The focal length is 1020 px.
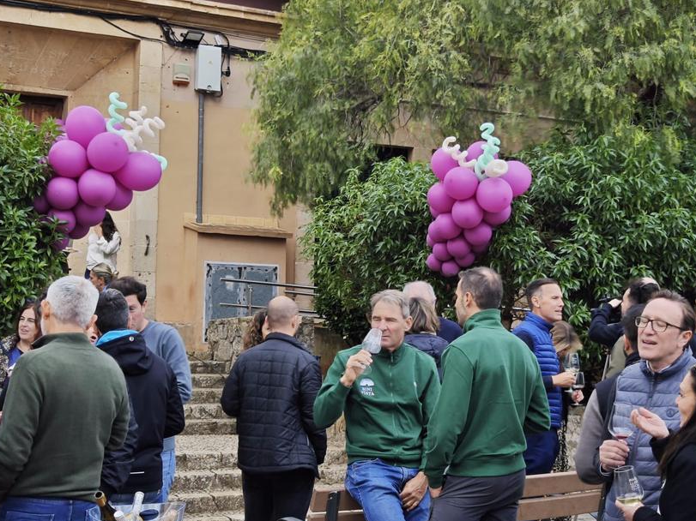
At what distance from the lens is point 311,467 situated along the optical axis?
594cm

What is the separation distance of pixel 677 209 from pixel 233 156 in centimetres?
785

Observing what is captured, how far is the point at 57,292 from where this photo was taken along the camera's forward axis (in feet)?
14.2

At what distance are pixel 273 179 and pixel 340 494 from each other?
849 cm

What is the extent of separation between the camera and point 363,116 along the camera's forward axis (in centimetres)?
1328

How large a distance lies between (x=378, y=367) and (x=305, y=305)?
36.4ft

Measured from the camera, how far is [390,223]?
35.6 feet

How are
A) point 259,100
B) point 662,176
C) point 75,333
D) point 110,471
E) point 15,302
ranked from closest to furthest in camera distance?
point 75,333 → point 110,471 → point 15,302 → point 662,176 → point 259,100

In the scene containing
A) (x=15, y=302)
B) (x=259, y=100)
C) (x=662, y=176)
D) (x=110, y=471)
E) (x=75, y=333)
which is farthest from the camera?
(x=259, y=100)

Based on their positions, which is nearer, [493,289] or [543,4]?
[493,289]

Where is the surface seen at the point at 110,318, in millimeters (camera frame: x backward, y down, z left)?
(-5428, 306, 1256)

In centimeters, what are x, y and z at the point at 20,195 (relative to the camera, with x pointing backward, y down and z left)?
(-809, -51, 258)

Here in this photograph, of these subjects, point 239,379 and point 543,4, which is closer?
point 239,379

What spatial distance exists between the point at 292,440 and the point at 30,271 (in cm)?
318

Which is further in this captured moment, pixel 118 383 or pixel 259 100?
pixel 259 100

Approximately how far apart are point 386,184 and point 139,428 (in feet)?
19.5

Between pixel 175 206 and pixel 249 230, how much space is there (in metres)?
1.18

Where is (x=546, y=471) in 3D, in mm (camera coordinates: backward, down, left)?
(-6967, 1449, -1358)

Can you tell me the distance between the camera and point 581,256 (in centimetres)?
1011

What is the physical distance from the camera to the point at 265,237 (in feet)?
52.9

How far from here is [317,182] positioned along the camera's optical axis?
42.8 ft

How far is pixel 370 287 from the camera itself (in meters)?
11.7

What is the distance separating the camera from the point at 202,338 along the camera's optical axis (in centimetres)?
1578
